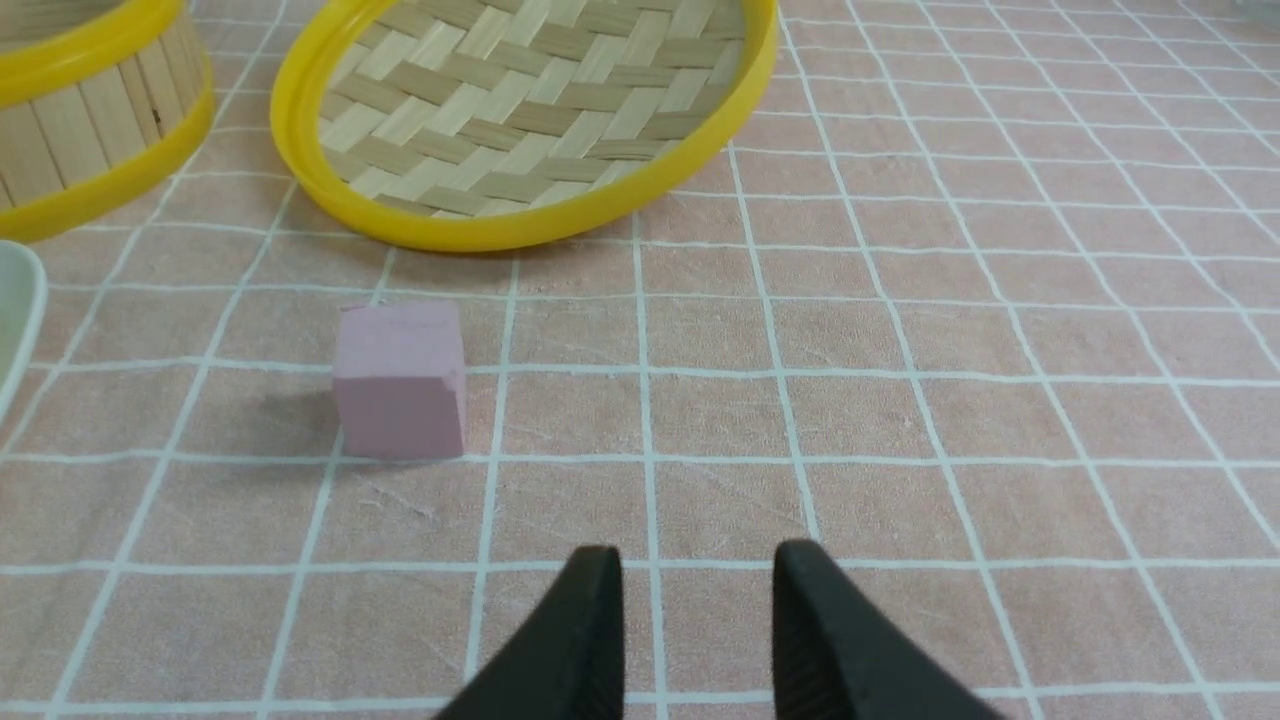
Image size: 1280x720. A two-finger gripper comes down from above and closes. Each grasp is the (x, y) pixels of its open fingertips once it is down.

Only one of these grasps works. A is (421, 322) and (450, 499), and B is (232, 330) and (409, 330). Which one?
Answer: A

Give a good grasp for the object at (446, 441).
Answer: [[315, 402], [503, 403]]

